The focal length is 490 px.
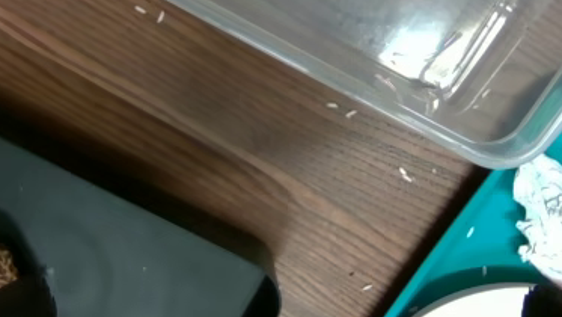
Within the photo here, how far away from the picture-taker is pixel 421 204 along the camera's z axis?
29.1cm

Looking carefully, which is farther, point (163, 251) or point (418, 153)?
point (163, 251)

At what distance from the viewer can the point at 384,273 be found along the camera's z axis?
12.04 inches

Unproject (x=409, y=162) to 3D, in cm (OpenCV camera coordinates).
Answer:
(7.5, 0.2, 28.4)

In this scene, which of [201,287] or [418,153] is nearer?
[418,153]

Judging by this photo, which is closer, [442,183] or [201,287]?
[442,183]

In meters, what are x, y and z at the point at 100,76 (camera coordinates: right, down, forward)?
(-0.104, -0.048, 0.282)

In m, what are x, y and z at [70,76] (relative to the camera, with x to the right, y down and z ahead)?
(-0.122, -0.048, 0.283)

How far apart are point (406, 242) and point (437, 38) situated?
0.122 meters

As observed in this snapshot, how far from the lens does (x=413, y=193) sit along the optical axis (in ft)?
0.950

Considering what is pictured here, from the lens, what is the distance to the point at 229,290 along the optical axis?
313 mm

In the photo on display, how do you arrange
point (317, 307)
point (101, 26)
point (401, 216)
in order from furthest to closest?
point (317, 307) > point (401, 216) > point (101, 26)

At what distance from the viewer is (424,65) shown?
0.267 metres

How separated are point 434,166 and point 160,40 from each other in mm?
173

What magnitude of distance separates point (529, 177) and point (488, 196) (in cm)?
2.9

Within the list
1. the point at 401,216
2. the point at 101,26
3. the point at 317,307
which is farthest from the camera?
the point at 317,307

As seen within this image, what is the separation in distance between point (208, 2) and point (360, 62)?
90 mm

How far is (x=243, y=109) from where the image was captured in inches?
11.12

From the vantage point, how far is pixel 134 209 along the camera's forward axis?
0.989 feet

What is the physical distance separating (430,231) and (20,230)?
0.831 feet

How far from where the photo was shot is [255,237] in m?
0.305

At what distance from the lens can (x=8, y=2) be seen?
0.273 m

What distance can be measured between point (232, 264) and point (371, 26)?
0.165 meters
